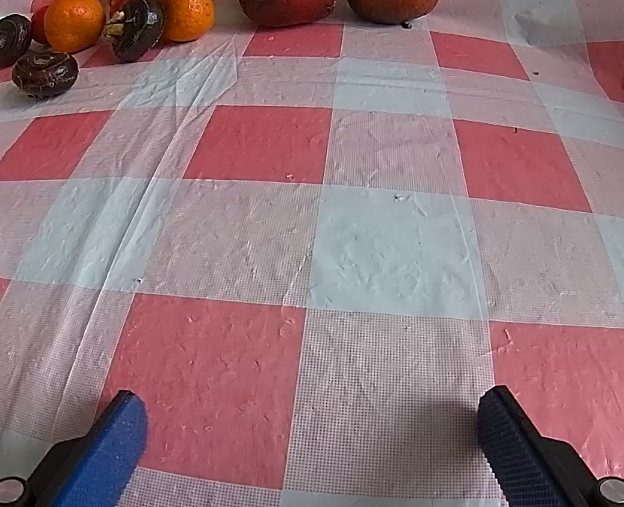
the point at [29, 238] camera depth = 16.1 centimeters
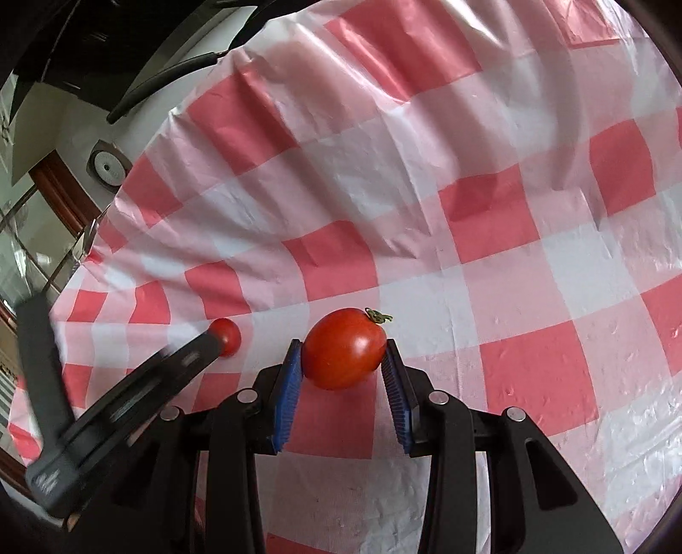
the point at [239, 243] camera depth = 18.0 centimeters
